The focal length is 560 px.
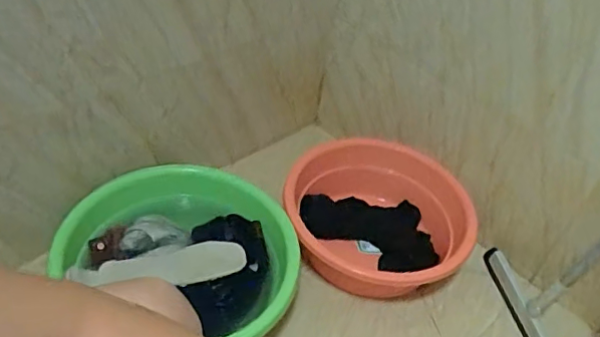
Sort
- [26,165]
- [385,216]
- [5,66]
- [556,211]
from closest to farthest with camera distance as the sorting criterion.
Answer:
[5,66], [26,165], [556,211], [385,216]

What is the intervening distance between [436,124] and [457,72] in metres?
0.121

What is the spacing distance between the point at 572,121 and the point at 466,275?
12.96 inches

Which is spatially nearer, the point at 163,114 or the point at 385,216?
the point at 163,114

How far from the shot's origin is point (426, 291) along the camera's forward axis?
100.6 cm

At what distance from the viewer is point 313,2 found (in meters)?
1.045

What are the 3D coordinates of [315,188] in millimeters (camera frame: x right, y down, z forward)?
(31, 38, 1097)

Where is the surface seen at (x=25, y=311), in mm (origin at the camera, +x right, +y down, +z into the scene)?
(-144, 75, 293)

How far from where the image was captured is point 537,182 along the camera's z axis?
959 mm

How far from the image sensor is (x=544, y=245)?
97.9 centimetres

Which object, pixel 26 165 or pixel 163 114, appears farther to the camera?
pixel 163 114

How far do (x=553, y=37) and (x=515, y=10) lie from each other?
2.79 inches

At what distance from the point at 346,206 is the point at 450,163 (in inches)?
8.54

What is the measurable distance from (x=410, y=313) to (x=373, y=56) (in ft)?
1.581

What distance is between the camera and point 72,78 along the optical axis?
0.817 m

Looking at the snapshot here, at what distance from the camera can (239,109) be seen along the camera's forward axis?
3.583 feet

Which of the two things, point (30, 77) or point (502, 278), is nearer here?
point (30, 77)

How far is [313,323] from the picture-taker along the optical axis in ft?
3.110

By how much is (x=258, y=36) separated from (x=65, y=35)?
35.4cm

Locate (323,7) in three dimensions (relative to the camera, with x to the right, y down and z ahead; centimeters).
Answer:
(4.5, -30.5, 105.6)

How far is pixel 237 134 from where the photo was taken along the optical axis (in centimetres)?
115.8

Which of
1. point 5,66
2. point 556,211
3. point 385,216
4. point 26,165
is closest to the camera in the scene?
point 5,66

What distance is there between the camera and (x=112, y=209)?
947 mm
